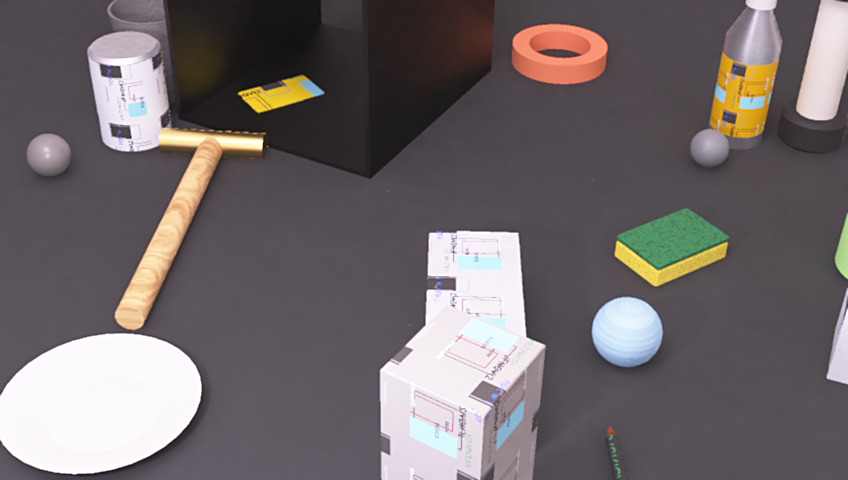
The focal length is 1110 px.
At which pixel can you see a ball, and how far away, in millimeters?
(709, 148), 1155 millimeters

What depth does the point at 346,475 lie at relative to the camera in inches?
32.30

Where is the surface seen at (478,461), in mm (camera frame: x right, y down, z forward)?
(29, 120, 602)

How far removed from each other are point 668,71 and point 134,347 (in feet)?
2.492

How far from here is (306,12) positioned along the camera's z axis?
140.9cm

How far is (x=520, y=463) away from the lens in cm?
66.1

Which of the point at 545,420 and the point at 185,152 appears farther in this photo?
the point at 185,152

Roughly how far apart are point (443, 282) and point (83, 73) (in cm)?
65.7

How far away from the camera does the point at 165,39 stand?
48.15 inches

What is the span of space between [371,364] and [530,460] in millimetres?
269

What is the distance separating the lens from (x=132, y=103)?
3.777 feet

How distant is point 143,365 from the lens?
0.902 metres

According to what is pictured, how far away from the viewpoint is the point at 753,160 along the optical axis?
1193mm

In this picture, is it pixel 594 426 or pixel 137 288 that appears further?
pixel 137 288

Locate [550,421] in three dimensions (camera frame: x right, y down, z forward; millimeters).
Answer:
(99, 142, 869)

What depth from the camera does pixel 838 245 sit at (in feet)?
3.501

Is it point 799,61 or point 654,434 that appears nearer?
point 654,434

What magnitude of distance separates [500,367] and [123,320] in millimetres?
447
